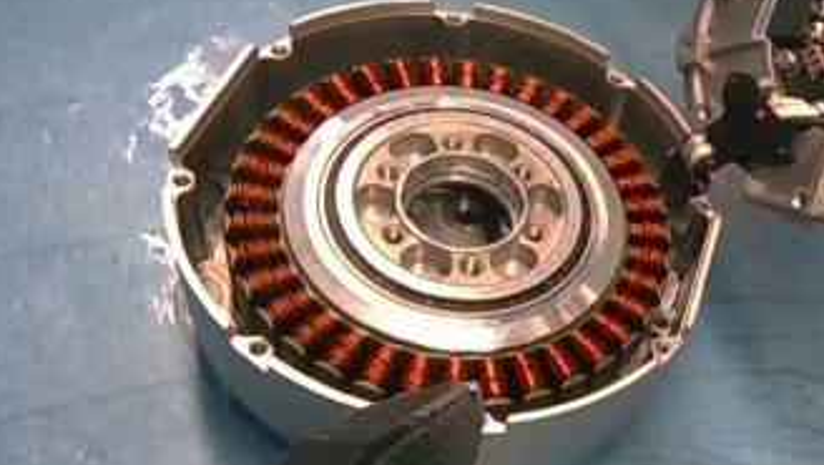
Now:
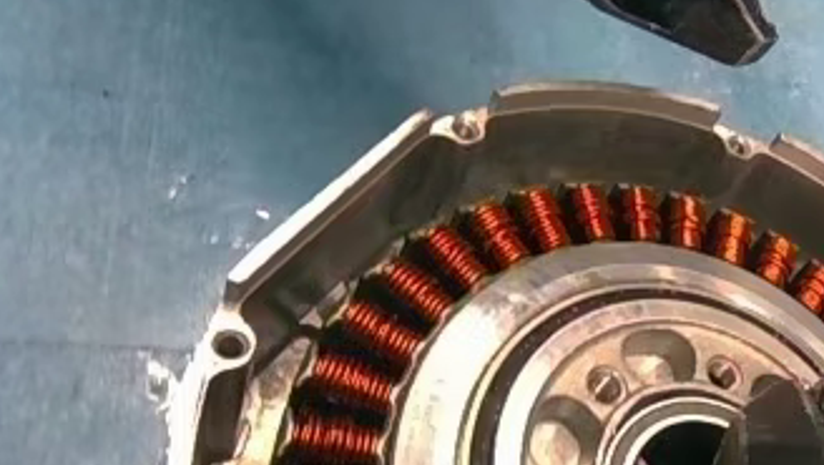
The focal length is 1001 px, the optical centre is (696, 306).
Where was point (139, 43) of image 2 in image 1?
[81, 65]
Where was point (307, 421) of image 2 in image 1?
[235, 215]
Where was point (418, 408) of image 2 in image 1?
[291, 195]
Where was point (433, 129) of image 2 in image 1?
[260, 54]
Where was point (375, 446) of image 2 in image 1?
[274, 218]
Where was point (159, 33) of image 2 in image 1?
[91, 56]
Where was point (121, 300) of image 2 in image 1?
[120, 211]
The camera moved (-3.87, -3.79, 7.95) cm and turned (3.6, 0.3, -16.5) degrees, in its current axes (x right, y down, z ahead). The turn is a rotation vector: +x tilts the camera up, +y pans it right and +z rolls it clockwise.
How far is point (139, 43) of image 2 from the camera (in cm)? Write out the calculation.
Match in image 1: (81, 65)
Lens distortion: small
Corrected for the turn = (81, 65) rotated by (-3.6, -0.3, 16.5) degrees = (169, -33)
Parallax in y = -33 − 43 = -76 px
Pixels from centre = -33 − 306 = -339 px
Depth = (focal length × move down − pixels from centre × move ahead) / parallax = (1001 × (-3.79) − (-339) × 7.95) / (-76) = (-3793.79 − (-2695.05)) / (-76) = -1098.74 / (-76) = 14.5 cm
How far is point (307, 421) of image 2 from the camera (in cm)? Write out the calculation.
Match in image 1: (235, 215)
Lens distortion: small
Corrected for the turn = (235, 215) rotated by (-3.6, -0.3, 16.5) degrees = (268, 150)
Parallax in y = 150 − 421 = -271 px
Pixels from centre = 150 − 306 = -156 px
Depth = (focal length × move down − pixels from centre × move ahead) / parallax = (1001 × (-3.79) − (-156) × 7.95) / (-271) = (-3793.79 − (-1240.2)) / (-271) = -2553.59 / (-271) = 9.4 cm
